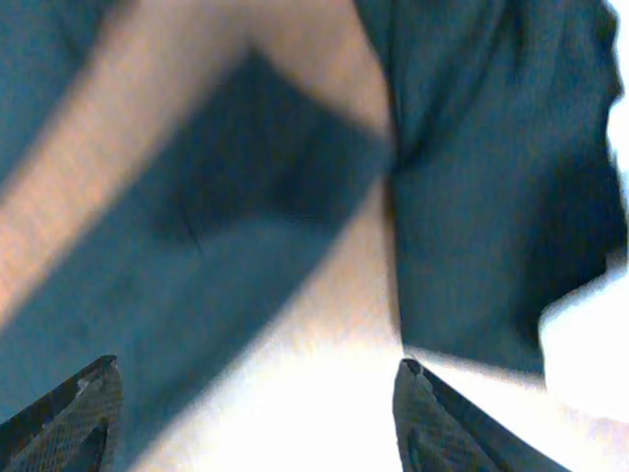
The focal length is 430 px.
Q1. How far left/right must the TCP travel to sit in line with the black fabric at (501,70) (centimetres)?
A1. 8.8 cm to the right, approximately.

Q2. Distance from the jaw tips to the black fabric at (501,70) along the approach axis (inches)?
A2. 3.7 in ahead.

